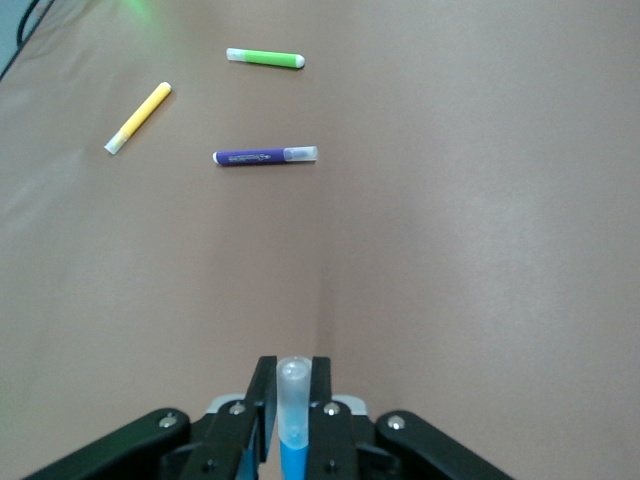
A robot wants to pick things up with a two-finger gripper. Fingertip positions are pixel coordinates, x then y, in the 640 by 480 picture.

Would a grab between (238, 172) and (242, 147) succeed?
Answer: Yes

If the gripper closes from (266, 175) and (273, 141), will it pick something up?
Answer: Yes

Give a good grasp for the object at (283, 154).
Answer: [[261, 171], [268, 146]]

